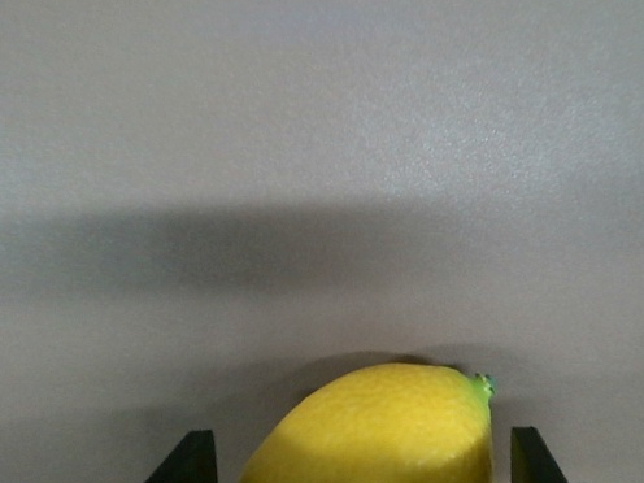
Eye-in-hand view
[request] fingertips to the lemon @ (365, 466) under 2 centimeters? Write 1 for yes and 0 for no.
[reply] 0
